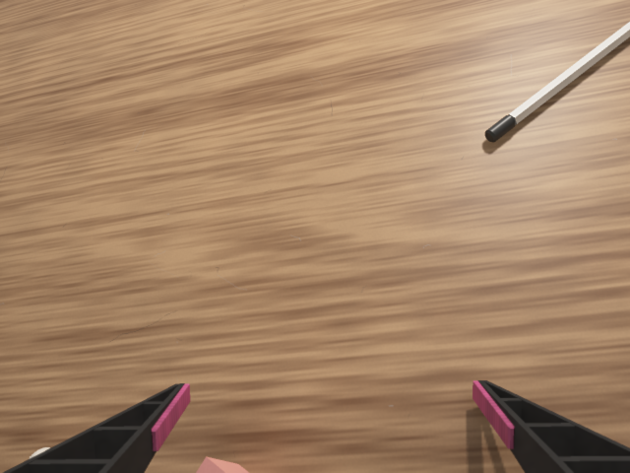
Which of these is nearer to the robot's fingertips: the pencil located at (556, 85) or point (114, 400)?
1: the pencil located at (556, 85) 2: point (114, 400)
2: point (114, 400)
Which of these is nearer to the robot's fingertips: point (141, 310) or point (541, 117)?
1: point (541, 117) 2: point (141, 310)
2: point (141, 310)
